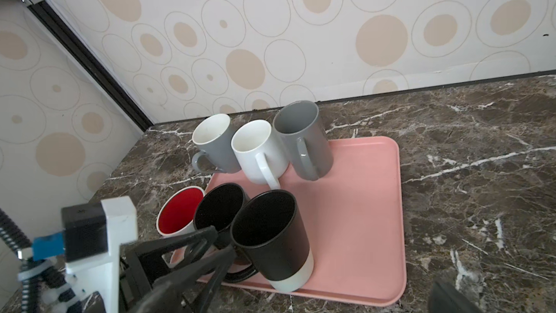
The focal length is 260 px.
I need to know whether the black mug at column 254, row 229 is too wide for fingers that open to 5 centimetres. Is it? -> Yes
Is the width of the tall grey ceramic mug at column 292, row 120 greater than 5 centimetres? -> Yes
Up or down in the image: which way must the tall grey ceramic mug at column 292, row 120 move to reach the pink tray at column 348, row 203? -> down
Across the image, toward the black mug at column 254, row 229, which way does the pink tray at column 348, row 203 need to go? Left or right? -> left
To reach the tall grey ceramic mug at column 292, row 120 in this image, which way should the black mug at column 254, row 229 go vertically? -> up
